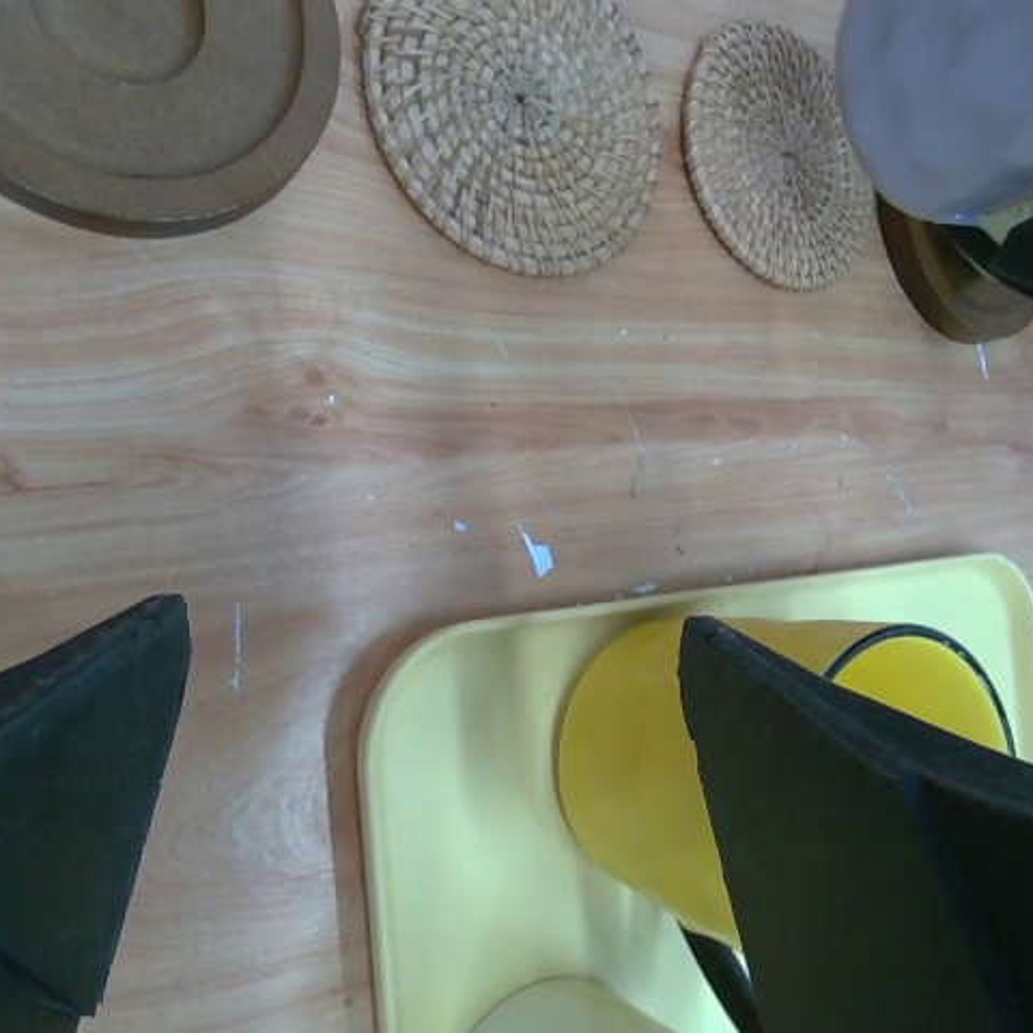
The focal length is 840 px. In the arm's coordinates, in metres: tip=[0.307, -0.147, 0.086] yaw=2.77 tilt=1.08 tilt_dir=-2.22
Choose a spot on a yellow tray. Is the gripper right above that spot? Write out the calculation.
Yellow tray: at (491, 904)
Where the gripper would land: (300, 629)
Error right in the image: about 0.059 m
Error up in the image: about -0.076 m
Image right, in the arm's axes = (cos(yaw), sin(yaw)) = (cos(2.77), sin(2.77)) = (-0.932, 0.363)
Image up, in the arm's axes = (-sin(yaw), cos(yaw)) = (-0.363, -0.932)
Move = error right * image right + error up * image up = 0.059 * (-0.932, 0.363) + (-0.076) * (-0.363, -0.932) = (-0.027, 0.092) m
New position = tip + move = (0.307, -0.147) + (-0.027, 0.092) = (0.280, -0.055) m
Length of the move = sqrt((-0.027)^2 + 0.092^2) = 0.096 m
Lined up (within 0.02 m)? 0.096 >= 0.02, so no
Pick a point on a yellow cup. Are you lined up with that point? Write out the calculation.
Yellow cup: at (633, 805)
Where the gripper would land: (300, 629)
Error right in the image: about 0.079 m
Error up in the image: about -0.043 m
Image right, in the arm's axes = (cos(yaw), sin(yaw)) = (cos(2.77), sin(2.77)) = (-0.932, 0.363)
Image up, in the arm's axes = (-sin(yaw), cos(yaw)) = (-0.363, -0.932)
Move = error right * image right + error up * image up = 0.079 * (-0.932, 0.363) + (-0.043) * (-0.363, -0.932) = (-0.058, 0.069) m
New position = tip + move = (0.307, -0.147) + (-0.058, 0.069) = (0.249, -0.078) m
Length of the move = sqrt((-0.058)^2 + 0.069^2) = 0.090 m
Lined up (within 0.02 m)? 0.090 >= 0.02, so no
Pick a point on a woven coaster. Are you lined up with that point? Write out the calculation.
Woven coaster: at (515, 119)
Where the gripper would land: (300, 629)
Error right in the image: about 0.055 m
Error up in the image: about 0.153 m
Image right, in the arm's axes = (cos(yaw), sin(yaw)) = (cos(2.77), sin(2.77)) = (-0.932, 0.363)
Image up, in the arm's axes = (-sin(yaw), cos(yaw)) = (-0.363, -0.932)
Move = error right * image right + error up * image up = 0.055 * (-0.932, 0.363) + 0.153 * (-0.363, -0.932) = (-0.107, -0.123) m
New position = tip + move = (0.307, -0.147) + (-0.107, -0.123) = (0.200, -0.270) m
Length of the move = sqrt((-0.107)^2 + (-0.123)^2) = 0.163 m
Lined up (within 0.02 m)? 0.163 >= 0.02, so no
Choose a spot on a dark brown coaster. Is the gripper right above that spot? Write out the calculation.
Dark brown coaster: at (136, 117)
Where the gripper would land: (300, 629)
Error right in the image: about -0.051 m
Error up in the image: about 0.118 m
Image right, in the arm's axes = (cos(yaw), sin(yaw)) = (cos(2.77), sin(2.77)) = (-0.932, 0.363)
Image up, in the arm's axes = (-sin(yaw), cos(yaw)) = (-0.363, -0.932)
Move = error right * image right + error up * image up = -0.051 * (-0.932, 0.363) + 0.118 * (-0.363, -0.932) = (0.005, -0.128) m
New position = tip + move = (0.307, -0.147) + (0.005, -0.128) = (0.312, -0.275) m
Length of the move = sqrt(0.005^2 + (-0.128)^2) = 0.128 m
Lined up (within 0.02 m)? 0.128 >= 0.02, so no
